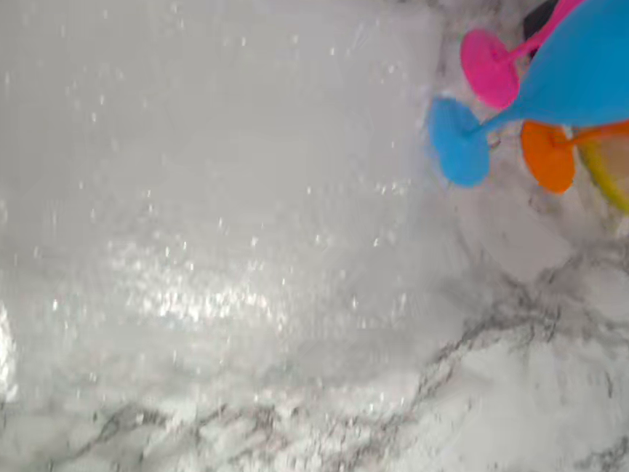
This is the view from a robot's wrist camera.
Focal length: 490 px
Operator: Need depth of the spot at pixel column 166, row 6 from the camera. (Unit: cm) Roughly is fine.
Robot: It's 32 centimeters away.
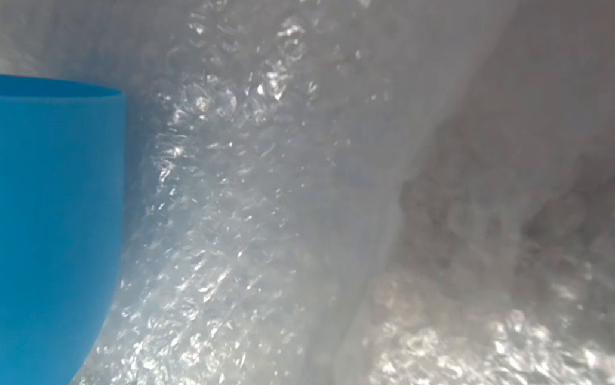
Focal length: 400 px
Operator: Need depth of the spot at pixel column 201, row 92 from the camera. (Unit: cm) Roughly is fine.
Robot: It's 14 centimeters away.
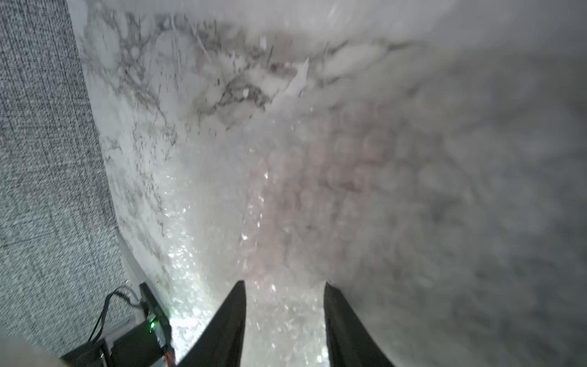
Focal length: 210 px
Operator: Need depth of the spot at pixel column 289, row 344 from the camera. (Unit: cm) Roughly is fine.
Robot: It's 13 centimeters away.
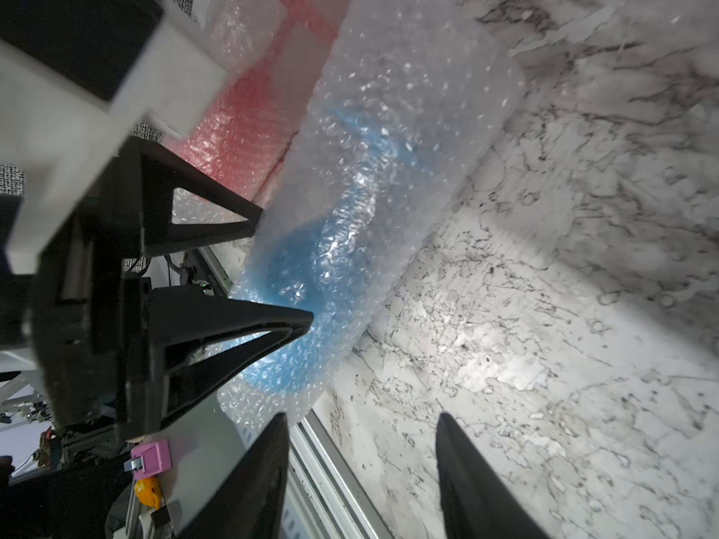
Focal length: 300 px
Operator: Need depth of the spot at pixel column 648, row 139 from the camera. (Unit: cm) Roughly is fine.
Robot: It's 13 centimeters away.
